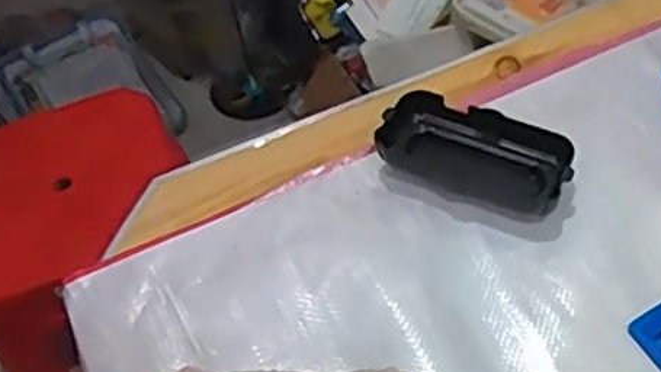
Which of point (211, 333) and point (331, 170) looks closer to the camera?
point (211, 333)

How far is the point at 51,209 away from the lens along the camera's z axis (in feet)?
3.574

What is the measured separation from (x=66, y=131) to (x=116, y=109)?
68 millimetres

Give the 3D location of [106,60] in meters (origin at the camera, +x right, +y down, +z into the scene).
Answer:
(-0.417, -0.239, 1.673)

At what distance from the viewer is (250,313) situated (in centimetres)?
44.9

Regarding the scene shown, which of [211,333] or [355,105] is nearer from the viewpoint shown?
[211,333]

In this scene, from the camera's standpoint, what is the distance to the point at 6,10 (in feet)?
5.428

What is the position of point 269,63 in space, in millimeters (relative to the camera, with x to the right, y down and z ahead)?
(-111, -232, 1614)

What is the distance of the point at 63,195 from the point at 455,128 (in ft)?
2.360

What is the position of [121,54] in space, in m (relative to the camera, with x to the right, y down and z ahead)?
(-0.390, -0.250, 1.674)

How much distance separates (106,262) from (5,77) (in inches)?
51.73

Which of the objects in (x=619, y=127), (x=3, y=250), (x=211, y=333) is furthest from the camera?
(x=3, y=250)

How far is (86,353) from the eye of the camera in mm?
457

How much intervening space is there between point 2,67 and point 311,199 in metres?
1.362

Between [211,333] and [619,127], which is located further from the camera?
[619,127]

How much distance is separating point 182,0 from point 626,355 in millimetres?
1297

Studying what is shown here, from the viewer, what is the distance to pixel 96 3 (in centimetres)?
165.4

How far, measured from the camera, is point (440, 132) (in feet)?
1.618

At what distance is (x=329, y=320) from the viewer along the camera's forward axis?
43.8cm

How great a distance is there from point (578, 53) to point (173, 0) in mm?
1157

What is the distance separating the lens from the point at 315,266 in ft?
1.496

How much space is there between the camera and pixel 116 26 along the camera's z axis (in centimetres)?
168.5

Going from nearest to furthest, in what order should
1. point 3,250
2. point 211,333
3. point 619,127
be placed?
point 211,333
point 619,127
point 3,250
